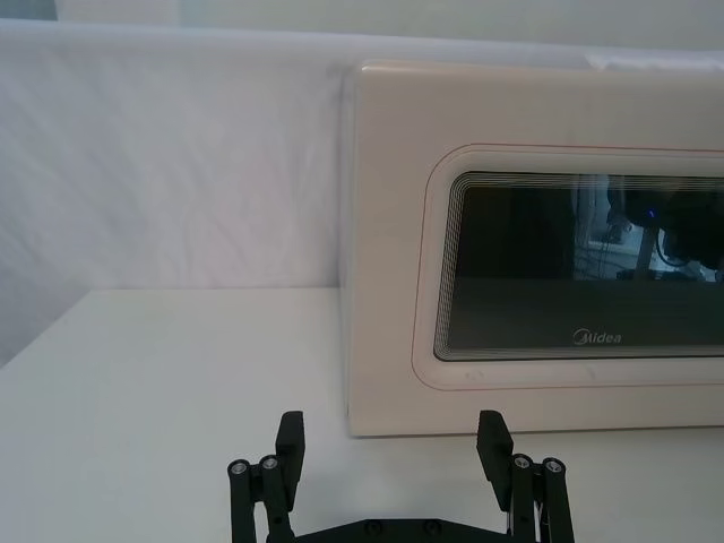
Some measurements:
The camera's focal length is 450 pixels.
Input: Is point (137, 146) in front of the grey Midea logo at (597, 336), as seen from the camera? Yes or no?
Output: No
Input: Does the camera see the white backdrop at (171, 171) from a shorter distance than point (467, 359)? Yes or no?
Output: No
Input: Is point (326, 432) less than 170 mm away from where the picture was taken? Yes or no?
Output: No
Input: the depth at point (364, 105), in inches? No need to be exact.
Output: Roughly 9 in
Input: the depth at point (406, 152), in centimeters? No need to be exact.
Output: Roughly 23 cm
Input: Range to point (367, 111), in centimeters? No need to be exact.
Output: Roughly 23 cm
